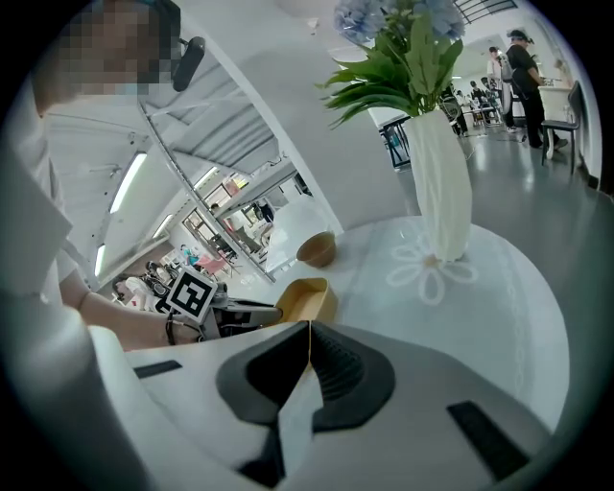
Query: Depth to the surface at (234, 242), please. Report lengths in cm. A rough figure will do.
Result: around 65 centimetres
Query: How far off is the surface at (403, 337) from the surface at (234, 242)? Report lengths in cm. A rough figure will do.
Result: around 70 centimetres
Query: Ranking the surface at (403, 337) and the surface at (261, 309) by distance from the camera, which comes out farther?
Result: the surface at (261, 309)
Query: In this picture, how far from the camera is the surface at (354, 142)? Report lengths in cm. A rough figure will do.
Result: around 34 centimetres
Query: Find the distance between the surface at (383, 195) and the camera. Report lengths in cm. A rough figure will do.
Result: around 42 centimetres
Query: I'd like to know the distance between the surface at (383, 195) and the surface at (354, 142). Report lengths in cm. A rough figure will do.
Result: around 18 centimetres
Query: distance camera the surface at (413, 255)
Report lengths in cm. A rough figure will do.
Result: around 23 centimetres
Query: how far away is the surface at (261, 309) from the surface at (233, 194)
Report lengths in cm. A rough figure will do.
Result: around 84 centimetres
